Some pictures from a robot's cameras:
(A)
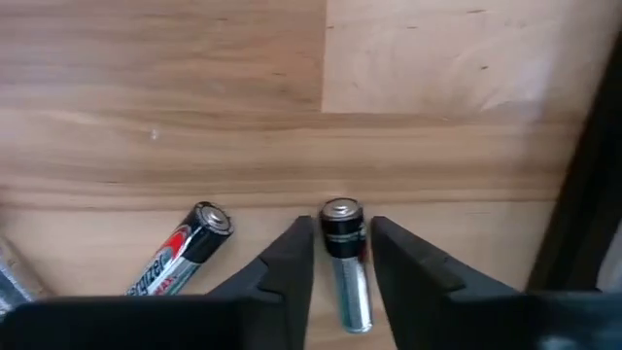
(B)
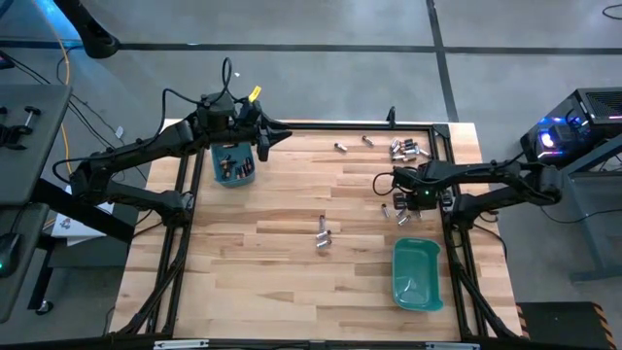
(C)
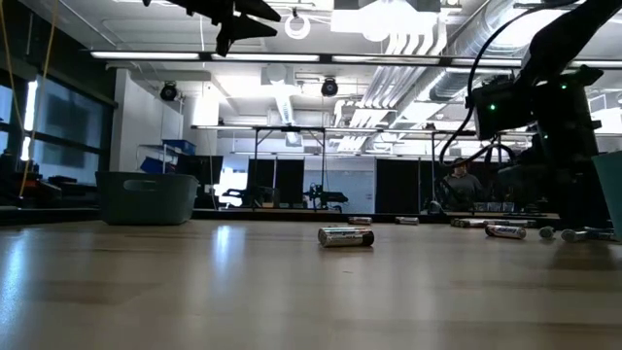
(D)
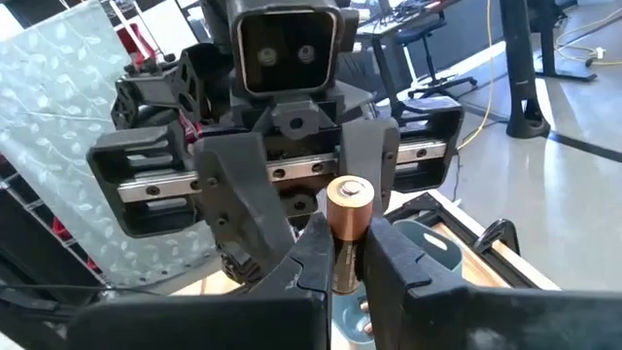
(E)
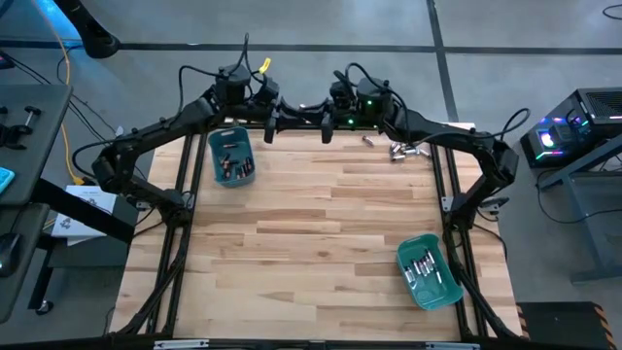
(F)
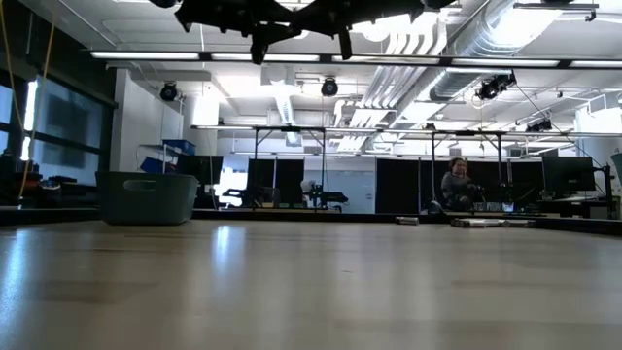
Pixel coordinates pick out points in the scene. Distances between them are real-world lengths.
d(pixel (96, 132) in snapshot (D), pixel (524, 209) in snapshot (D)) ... 248 centimeters
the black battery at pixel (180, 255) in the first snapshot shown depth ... 9 centimeters
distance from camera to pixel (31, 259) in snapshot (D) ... 220 centimeters
